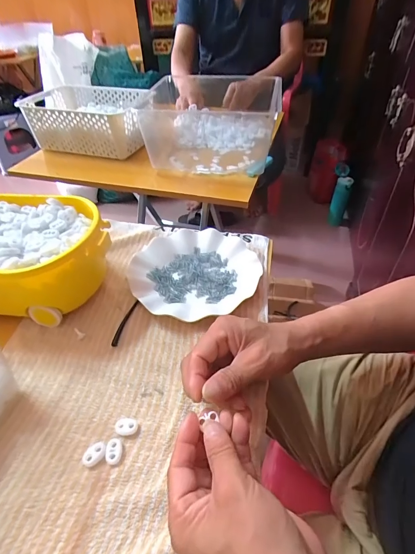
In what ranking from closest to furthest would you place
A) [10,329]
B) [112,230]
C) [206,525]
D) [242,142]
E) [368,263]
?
[206,525] → [10,329] → [112,230] → [242,142] → [368,263]

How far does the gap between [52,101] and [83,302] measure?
0.736m

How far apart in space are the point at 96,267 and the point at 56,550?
0.906ft

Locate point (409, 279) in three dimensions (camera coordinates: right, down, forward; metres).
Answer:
(0.241, 0.003, 0.377)

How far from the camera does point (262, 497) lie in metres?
0.206

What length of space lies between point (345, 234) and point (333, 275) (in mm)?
234

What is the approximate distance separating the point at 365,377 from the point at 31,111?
2.950ft

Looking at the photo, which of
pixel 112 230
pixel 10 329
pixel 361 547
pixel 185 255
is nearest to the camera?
pixel 361 547

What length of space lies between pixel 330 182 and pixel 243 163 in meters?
1.025

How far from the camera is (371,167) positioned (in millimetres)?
1296

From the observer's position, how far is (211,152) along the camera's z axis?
2.655 ft

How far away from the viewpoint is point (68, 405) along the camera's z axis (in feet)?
1.121

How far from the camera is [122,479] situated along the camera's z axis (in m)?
0.290

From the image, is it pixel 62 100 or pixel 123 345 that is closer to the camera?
pixel 123 345

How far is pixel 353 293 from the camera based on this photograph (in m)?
1.024

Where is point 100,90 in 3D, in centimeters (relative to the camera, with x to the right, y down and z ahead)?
(-29.3, -51.2, 87.2)

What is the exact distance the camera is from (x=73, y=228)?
1.384 ft

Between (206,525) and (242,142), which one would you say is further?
(242,142)

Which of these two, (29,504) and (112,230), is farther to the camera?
(112,230)

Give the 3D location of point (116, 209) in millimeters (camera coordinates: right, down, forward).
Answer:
(-442, -328, 1547)

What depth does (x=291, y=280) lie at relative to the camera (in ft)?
3.738

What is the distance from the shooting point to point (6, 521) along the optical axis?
0.888ft

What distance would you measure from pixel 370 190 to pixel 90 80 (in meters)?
1.315
